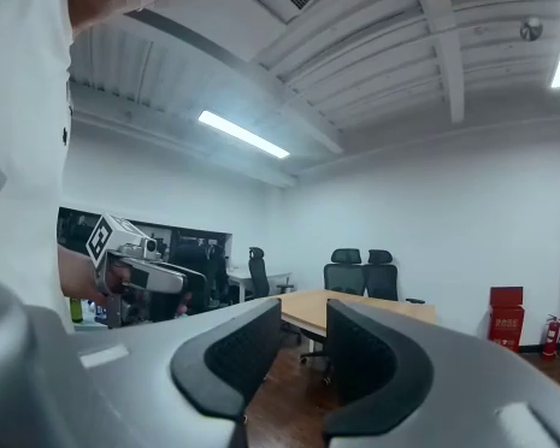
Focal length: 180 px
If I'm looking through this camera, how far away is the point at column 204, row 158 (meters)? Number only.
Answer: 2.24
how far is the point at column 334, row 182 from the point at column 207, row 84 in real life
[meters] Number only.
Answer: 1.80
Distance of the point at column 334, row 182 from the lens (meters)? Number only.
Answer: 2.25
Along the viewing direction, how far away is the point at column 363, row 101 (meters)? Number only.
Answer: 1.46
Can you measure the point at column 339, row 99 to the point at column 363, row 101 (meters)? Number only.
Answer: 0.24
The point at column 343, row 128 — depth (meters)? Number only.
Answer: 1.93
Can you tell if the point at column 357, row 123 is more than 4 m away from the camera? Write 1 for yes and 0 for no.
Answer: 0
